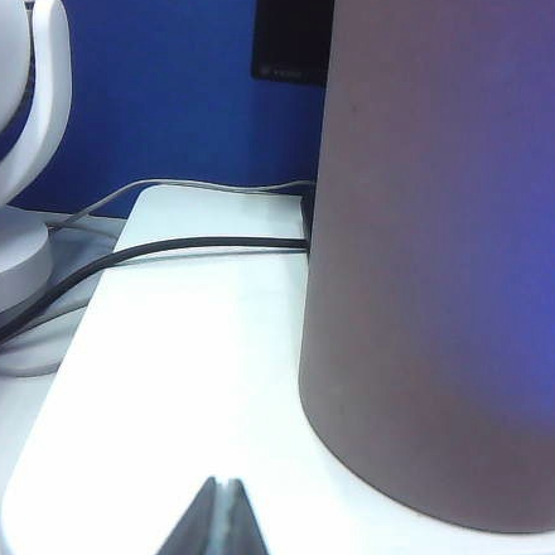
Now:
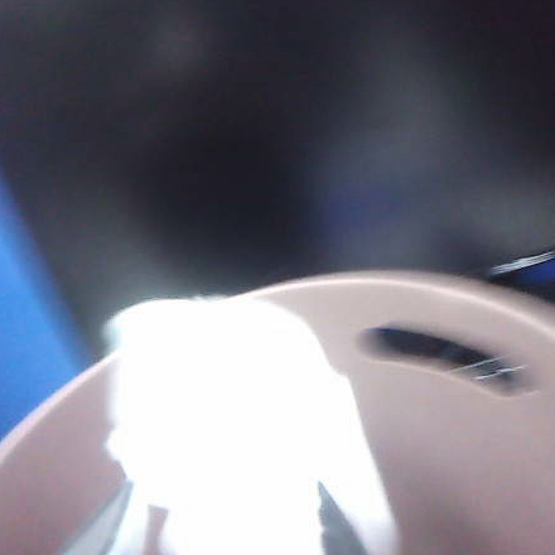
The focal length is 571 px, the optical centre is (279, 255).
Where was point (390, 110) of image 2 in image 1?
out of view
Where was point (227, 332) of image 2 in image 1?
out of view
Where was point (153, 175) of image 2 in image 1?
out of view
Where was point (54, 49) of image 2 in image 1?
out of view
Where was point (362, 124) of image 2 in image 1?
out of view
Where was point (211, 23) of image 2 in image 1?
out of view
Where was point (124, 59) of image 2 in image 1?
out of view
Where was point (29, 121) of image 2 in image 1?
out of view
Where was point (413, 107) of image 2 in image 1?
out of view
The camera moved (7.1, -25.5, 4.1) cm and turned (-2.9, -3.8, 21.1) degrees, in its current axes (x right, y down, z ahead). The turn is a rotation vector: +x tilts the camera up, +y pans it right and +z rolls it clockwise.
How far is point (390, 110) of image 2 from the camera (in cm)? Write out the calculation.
In image 1: out of view, so can't triangulate
Depth by eye ~ 34.0 cm
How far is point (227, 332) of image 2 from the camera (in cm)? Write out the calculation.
In image 1: out of view, so can't triangulate
Depth by eye ~ 24.6 cm
